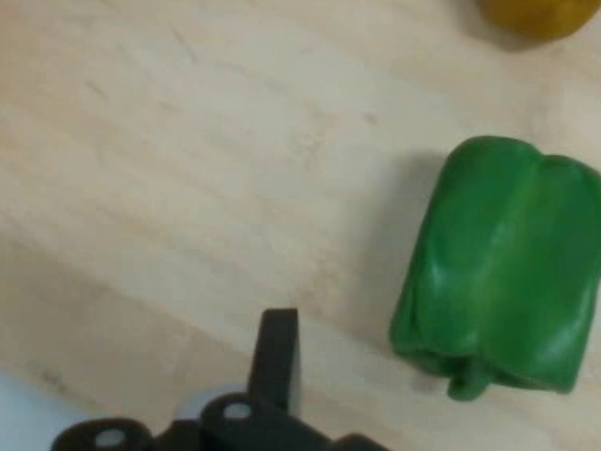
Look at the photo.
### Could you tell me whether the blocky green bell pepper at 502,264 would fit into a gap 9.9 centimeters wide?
Yes.

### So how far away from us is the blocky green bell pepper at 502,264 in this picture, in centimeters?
30.3 centimeters.

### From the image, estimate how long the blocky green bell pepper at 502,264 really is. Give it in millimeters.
87 millimeters.

